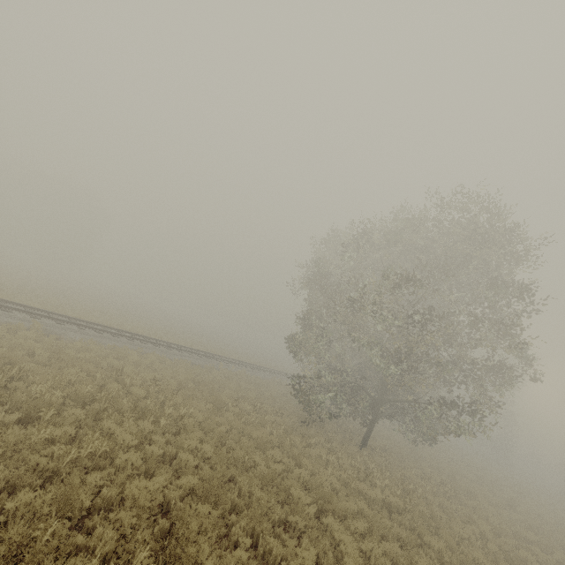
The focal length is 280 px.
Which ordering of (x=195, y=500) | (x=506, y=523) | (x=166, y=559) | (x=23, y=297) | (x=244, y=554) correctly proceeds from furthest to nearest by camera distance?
(x=23, y=297) > (x=506, y=523) > (x=195, y=500) > (x=244, y=554) > (x=166, y=559)

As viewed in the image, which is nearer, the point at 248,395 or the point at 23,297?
the point at 248,395

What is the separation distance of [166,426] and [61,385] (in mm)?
3615

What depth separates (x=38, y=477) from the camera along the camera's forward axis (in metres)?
5.95

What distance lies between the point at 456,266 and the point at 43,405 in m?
20.1

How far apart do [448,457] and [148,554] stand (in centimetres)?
3268

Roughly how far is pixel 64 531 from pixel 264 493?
5.41m

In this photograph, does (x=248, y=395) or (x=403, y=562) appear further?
(x=248, y=395)

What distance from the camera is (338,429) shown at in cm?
1977

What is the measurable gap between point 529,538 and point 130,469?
19.4 meters

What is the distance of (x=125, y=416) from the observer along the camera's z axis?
895 centimetres

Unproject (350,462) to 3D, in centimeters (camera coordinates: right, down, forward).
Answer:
(334, 889, 1398)

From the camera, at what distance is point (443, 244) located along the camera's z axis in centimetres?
1750

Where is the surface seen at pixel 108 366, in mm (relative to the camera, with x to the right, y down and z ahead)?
(-9022, 4362, 14617)

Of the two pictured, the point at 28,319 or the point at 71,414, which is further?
the point at 28,319

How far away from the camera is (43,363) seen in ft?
38.1

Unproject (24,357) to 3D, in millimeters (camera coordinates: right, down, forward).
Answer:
(-9648, 2820, 10555)

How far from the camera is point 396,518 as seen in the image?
34.9 feet

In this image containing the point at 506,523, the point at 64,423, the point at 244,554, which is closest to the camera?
the point at 244,554

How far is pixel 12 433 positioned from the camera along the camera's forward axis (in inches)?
249

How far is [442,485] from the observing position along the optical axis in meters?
15.9
